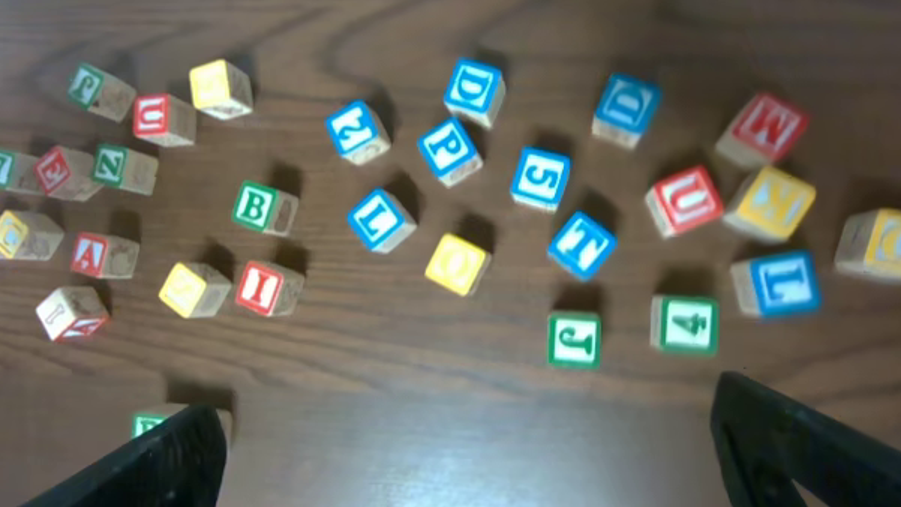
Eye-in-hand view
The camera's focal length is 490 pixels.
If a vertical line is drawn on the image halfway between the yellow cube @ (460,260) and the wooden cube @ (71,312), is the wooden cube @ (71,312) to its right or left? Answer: left
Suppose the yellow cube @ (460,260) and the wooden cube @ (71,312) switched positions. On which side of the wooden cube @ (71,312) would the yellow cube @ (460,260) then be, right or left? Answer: left
